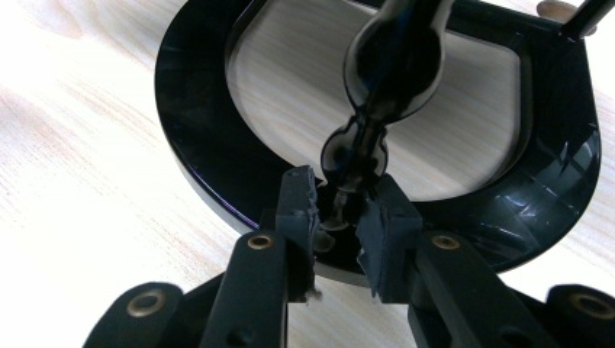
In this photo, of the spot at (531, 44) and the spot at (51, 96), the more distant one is the spot at (531, 44).
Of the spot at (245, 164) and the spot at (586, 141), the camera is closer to the spot at (245, 164).
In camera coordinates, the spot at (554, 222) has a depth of 0.147 m.
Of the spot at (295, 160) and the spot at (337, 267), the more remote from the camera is the spot at (295, 160).
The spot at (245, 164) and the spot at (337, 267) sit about 0.064 m from each other.
